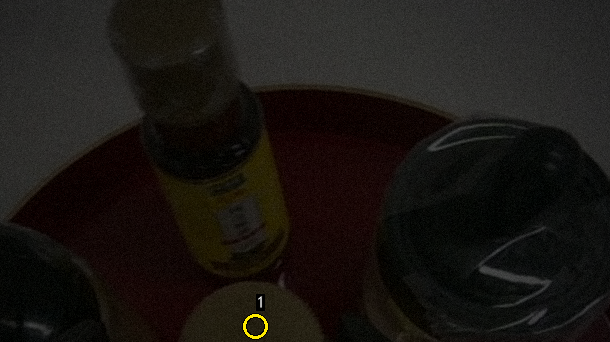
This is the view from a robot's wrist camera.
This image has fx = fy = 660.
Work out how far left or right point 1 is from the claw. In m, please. 0.007 m right
